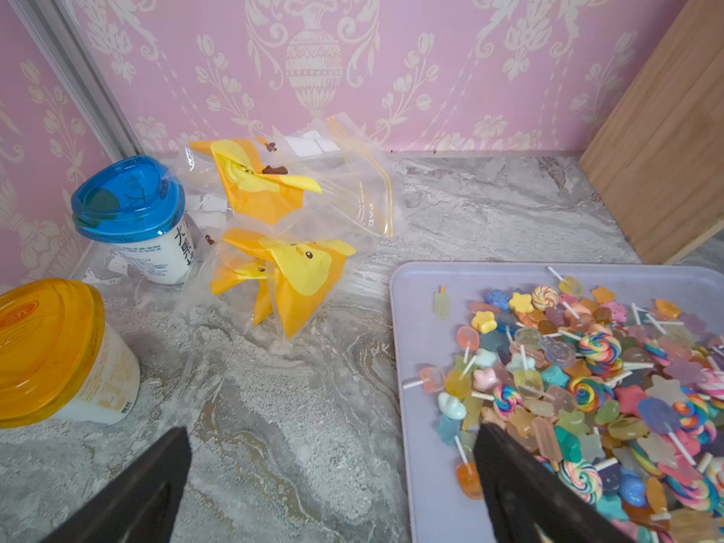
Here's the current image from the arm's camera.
The point at column 302, row 321 has a depth from the camera of 28.7 cm.
The distance from the camera to the point at column 347, row 107 is 46.8 cm.
Depth comparison of the point at column 330, row 97 and the lavender tray at column 420, row 292: the farther is the point at column 330, row 97.
In this image, the depth of the point at column 505, row 283 is roughly 36.5 cm.
The depth of the point at column 315, row 256 is 28.4 cm.
Comparing how far the point at column 21, row 289 and the point at column 658, row 117 are from the camera, the farther is the point at column 658, row 117.
Measured in 3D, the distance from the lavender tray at column 420, row 292 to the point at column 21, row 289 is 34.3 cm.
A straight line from the point at column 347, row 107 to the point at column 315, row 256 would be 29.1 cm long.
